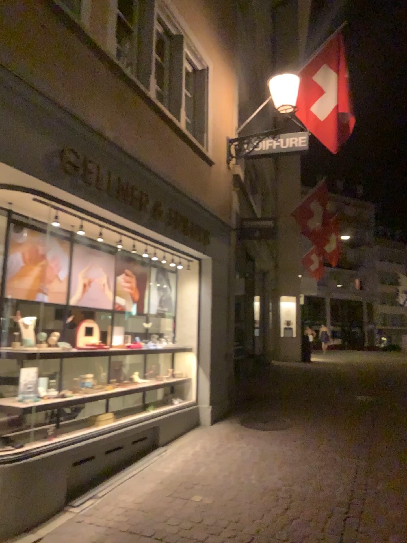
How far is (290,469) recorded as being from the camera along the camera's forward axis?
14.4 ft

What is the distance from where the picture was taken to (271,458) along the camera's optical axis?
4656 mm

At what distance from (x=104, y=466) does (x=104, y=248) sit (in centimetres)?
220

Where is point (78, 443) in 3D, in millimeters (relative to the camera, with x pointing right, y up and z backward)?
(-1040, -1486, -3818)

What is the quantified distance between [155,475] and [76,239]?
238 centimetres

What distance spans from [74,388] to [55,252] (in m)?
1.30

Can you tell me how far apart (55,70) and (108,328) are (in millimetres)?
2638

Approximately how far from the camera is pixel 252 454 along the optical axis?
4.77 metres

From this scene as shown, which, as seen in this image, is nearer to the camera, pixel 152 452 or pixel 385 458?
pixel 385 458

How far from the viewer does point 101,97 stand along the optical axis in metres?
4.11

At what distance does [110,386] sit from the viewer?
478 cm

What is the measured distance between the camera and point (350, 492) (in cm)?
385

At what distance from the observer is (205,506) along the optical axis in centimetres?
359

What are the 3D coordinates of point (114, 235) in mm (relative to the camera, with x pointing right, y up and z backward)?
(-890, 304, -4602)

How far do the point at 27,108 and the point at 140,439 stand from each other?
339cm

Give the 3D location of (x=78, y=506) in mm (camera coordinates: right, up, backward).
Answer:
(-973, -1889, -3572)

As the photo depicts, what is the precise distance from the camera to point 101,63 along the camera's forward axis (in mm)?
4117

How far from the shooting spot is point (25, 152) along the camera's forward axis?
3.18 m

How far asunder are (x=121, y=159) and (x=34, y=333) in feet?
5.76
